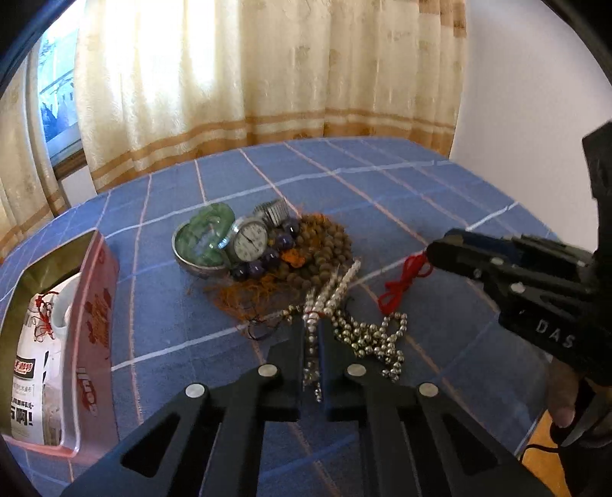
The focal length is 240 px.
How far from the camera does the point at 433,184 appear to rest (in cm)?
32.9

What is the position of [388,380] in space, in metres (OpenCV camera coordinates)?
(0.028, 0.041, 0.071)

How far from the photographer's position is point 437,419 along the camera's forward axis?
0.050 m

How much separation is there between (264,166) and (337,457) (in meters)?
0.373

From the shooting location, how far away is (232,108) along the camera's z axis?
0.596 metres

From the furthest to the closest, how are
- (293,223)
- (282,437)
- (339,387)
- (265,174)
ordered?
(265,174), (293,223), (282,437), (339,387)

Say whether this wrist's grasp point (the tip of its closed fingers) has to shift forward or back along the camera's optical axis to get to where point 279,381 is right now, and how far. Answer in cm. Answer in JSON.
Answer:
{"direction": "back", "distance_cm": 5.7}

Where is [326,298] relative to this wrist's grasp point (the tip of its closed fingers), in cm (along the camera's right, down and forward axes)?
(1.2, -1.3, 1.5)

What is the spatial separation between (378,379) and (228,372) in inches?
3.53

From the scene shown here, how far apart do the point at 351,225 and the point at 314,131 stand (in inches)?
26.94

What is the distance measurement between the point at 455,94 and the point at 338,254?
62.18 inches

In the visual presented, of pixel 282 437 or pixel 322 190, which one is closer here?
pixel 282 437

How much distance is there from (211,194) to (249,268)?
0.170 meters

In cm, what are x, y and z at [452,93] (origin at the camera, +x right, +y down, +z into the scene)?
(87.8, -104.1, 94.3)

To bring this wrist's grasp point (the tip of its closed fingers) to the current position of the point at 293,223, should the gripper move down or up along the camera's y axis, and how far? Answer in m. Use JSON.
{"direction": "up", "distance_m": 0.066}

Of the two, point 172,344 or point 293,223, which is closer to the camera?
point 172,344

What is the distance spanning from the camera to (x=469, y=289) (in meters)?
0.170

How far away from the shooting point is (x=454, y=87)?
0.920 m

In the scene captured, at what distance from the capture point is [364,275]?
181 mm

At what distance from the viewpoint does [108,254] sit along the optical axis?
164 mm

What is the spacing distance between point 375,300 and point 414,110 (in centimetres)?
121.3

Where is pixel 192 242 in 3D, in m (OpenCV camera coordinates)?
(-0.095, -0.017, 0.175)

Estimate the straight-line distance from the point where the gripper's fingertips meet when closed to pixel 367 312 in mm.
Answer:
48

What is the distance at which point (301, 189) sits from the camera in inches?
11.27

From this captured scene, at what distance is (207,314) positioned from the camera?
151 millimetres

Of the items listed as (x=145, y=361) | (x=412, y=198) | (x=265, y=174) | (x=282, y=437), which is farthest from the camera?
(x=265, y=174)
